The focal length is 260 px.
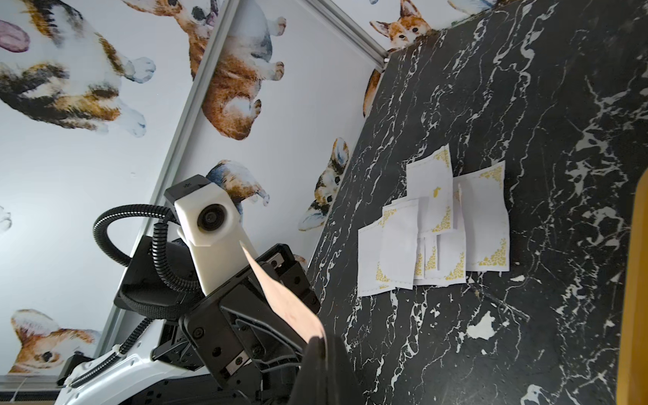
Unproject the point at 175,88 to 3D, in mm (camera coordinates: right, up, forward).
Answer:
(-339, 244, 592)

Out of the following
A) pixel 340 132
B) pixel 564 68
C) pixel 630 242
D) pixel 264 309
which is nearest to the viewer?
pixel 264 309

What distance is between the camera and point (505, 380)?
11.37 inches

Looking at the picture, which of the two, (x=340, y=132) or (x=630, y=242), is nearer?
(x=630, y=242)

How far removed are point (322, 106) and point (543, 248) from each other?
0.599 metres

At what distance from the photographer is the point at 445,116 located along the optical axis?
19.17 inches

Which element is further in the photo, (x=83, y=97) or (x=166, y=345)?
(x=83, y=97)

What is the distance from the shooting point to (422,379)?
37.0 cm

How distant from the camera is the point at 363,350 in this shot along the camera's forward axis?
481mm

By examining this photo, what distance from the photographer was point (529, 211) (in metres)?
0.320

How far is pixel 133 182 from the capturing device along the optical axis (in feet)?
1.938

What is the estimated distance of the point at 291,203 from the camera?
754 millimetres

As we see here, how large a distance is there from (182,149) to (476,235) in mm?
616

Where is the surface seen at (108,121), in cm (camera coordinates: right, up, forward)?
(-45.8, 16.2, 55.4)

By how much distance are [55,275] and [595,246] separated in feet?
3.017

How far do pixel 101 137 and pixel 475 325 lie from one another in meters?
0.763

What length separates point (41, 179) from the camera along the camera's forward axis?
0.528m

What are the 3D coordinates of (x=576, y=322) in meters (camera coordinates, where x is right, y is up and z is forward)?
(0.259, -0.114, 0.255)

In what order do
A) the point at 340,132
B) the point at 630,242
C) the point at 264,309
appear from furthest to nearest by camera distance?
the point at 340,132 > the point at 630,242 > the point at 264,309

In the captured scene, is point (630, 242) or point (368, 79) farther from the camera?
point (368, 79)

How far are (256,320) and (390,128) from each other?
1.815ft

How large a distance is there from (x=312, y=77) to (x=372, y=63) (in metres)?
0.204

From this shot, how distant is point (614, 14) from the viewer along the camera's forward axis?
0.308m
